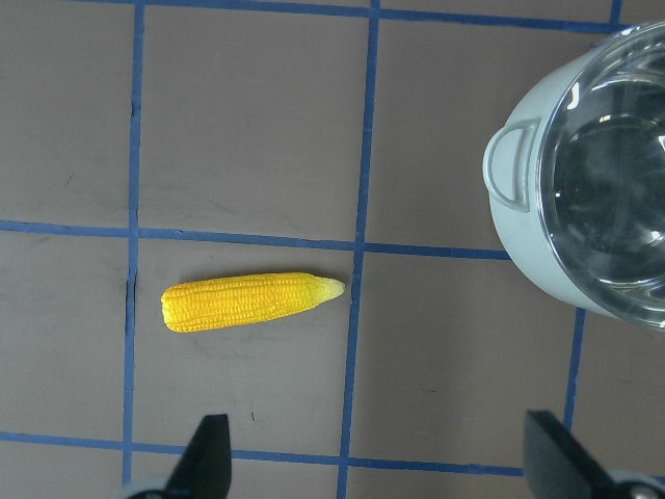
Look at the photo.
Suppose this photo were printed on window glass so it reads correctly from indoors. Seen from indoors, is the corn to the right or left of the lid? Answer: Left.
To put a marker next to the lid on the side nearest the corn, should it go on the right or left of the lid in the photo? Answer: Left.
A curtain is lowered over the photo from its top edge. Which of the lid or the corn gets covered first? Answer: The lid.
Which of the corn or the lid sits with a smaller gap to the image's lower border? Answer: The corn.
